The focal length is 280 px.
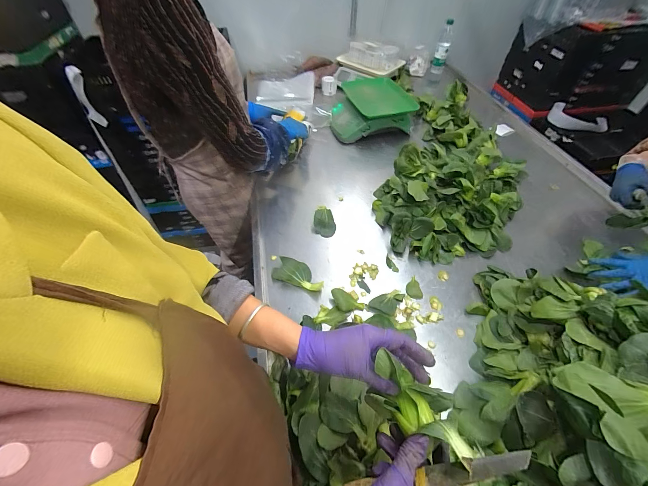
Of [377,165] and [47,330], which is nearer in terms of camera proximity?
[47,330]

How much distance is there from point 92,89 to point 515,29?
2227mm

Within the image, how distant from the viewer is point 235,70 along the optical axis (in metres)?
0.629

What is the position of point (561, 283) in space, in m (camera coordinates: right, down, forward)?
(0.424, 0.073, 0.500)

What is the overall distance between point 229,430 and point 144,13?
0.586 m

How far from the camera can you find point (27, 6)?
0.928 metres

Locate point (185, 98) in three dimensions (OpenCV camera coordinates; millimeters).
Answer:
(-259, -270, 523)

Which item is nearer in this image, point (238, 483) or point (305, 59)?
point (238, 483)

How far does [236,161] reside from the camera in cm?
63.6

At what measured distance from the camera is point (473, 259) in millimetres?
719

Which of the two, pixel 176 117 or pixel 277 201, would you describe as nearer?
pixel 176 117

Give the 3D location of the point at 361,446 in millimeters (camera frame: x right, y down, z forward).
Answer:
(60, 326, 448)

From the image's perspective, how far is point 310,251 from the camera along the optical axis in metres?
0.727

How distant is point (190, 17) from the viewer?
45.5 cm

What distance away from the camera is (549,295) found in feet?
1.600

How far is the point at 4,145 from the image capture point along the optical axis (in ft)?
0.550

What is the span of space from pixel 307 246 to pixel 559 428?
566mm

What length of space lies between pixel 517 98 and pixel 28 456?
2.178m

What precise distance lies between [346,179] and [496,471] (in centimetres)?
82.0

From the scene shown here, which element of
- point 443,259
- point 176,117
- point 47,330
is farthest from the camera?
point 443,259

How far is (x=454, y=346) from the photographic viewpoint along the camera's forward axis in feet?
1.884

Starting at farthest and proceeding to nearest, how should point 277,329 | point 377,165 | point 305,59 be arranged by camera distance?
point 305,59 → point 377,165 → point 277,329

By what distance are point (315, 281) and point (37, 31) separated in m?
1.310
